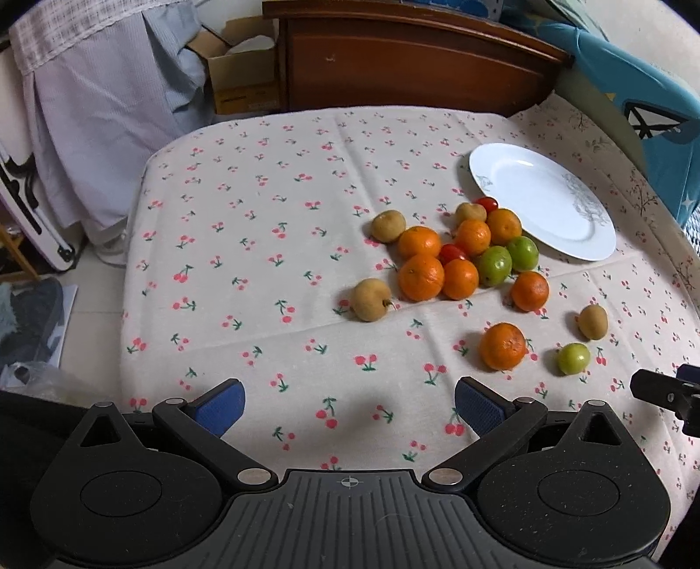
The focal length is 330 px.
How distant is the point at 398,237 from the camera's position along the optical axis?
0.837ft

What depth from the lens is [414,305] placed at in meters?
0.230

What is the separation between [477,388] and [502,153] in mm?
358

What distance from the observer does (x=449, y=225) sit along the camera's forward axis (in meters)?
0.284

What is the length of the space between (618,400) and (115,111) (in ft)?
2.501

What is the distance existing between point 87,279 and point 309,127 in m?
0.673

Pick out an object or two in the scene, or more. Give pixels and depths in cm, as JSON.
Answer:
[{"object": "cardboard box", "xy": [240, 75], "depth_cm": 46.7}, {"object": "empty white plate", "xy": [540, 199], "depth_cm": 32.3}, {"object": "dark wooden headboard", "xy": [411, 57], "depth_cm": 37.5}, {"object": "lone green fruit", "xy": [572, 358], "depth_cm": 19.3}]

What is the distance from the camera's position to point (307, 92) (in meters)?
0.417

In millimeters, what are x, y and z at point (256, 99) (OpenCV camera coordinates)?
(-182, -390, 522)

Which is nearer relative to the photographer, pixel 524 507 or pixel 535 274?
pixel 524 507

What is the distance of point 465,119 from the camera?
0.417 metres

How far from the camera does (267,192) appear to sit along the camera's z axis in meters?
0.290

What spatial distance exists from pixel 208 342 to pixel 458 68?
503 millimetres

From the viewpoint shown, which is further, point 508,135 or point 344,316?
point 508,135

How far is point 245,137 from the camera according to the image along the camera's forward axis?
0.343 metres

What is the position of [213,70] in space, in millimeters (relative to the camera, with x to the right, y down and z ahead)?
(-250, -422, 446)

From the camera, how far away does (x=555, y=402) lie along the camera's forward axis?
0.191 meters
